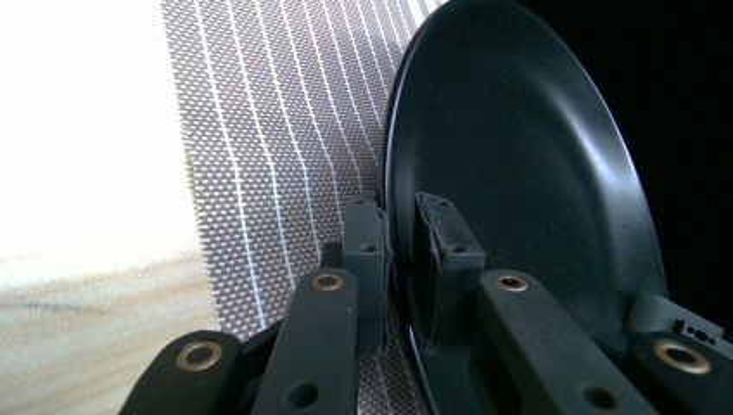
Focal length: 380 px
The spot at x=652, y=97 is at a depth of 20.6 cm.
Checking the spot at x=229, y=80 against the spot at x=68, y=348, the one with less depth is the spot at x=68, y=348.
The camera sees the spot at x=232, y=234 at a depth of 11.5 cm.
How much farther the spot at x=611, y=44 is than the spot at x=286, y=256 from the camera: 8.1 cm.
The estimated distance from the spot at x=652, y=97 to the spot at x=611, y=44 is 3.8 cm.
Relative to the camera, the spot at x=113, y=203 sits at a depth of 9.7 cm.
